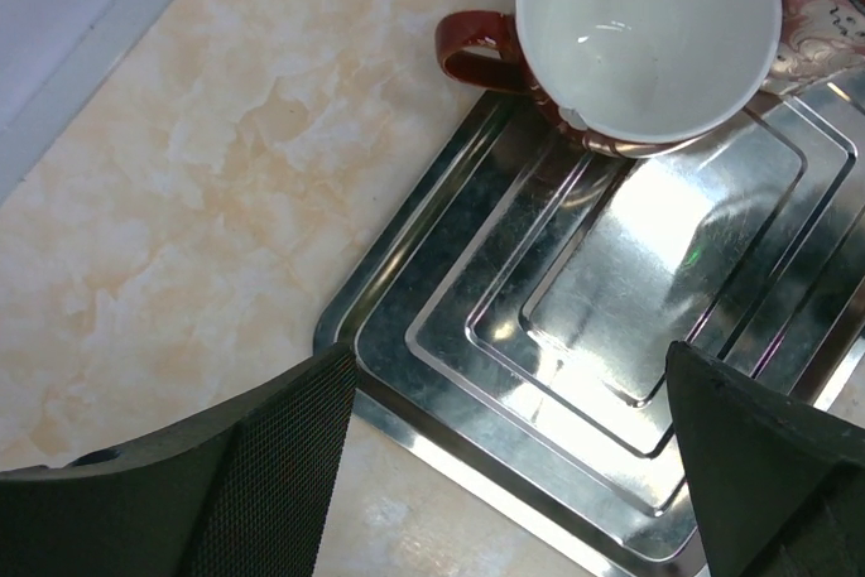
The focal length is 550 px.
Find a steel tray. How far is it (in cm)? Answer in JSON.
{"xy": [558, 259], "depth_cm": 30.3}
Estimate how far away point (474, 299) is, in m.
0.298
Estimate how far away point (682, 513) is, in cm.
30.9
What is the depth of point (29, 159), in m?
0.276
